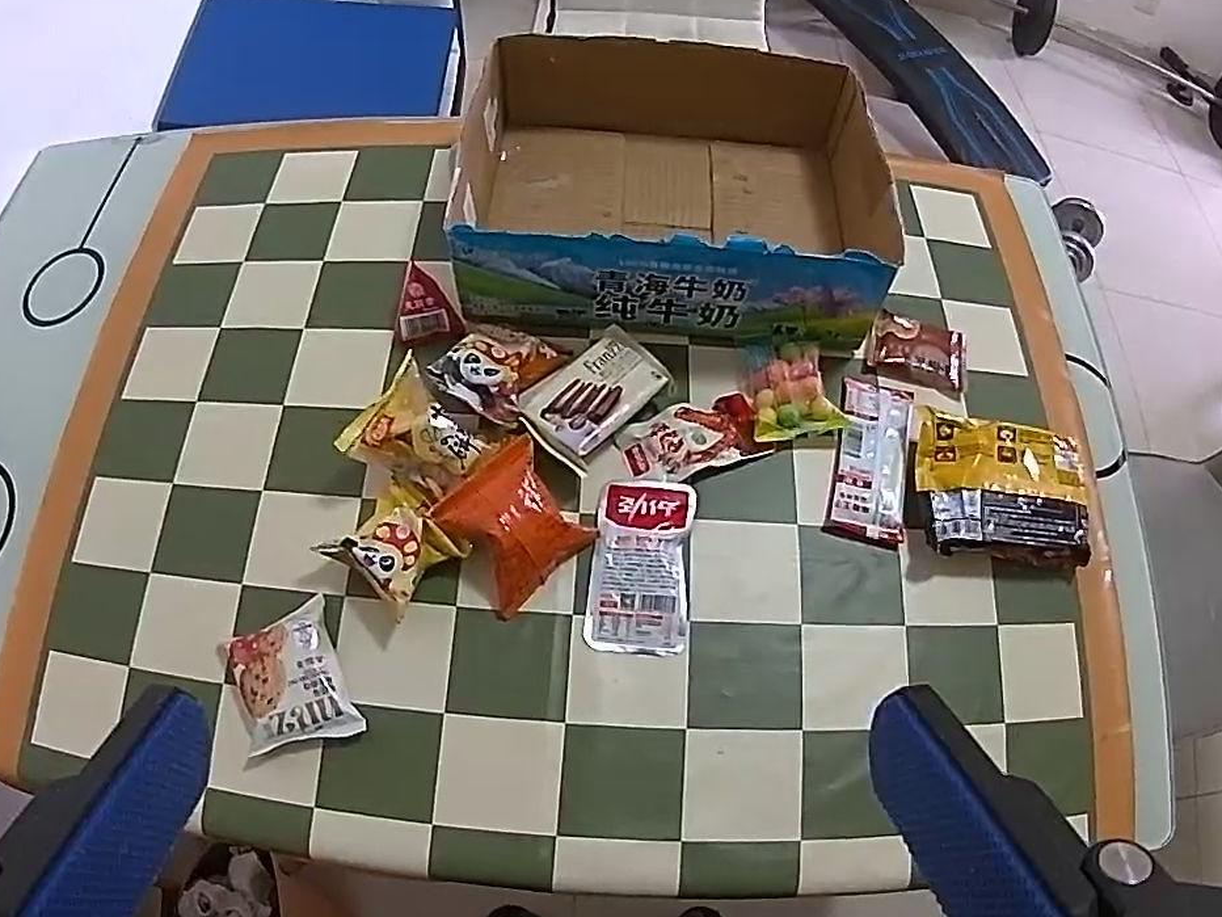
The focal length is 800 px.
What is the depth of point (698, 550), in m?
0.546
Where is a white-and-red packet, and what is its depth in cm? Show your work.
Location: (637, 567)
Endpoints: (634, 654), (647, 481)
Apparent span = √((647 - 634)² + (654 - 481)²) = 173 px
True span ≈ 12.2 cm
Distance from the camera = focal length × true span / apparent span = 800 × 12.2 / 173 = 56.4 cm
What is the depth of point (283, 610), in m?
0.534
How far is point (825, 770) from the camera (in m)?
0.473
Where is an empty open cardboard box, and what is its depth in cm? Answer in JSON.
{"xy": [669, 172], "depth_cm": 70.4}
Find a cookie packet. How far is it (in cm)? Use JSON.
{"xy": [289, 680], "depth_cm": 49.2}
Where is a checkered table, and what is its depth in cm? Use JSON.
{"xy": [662, 744], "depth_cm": 48.8}
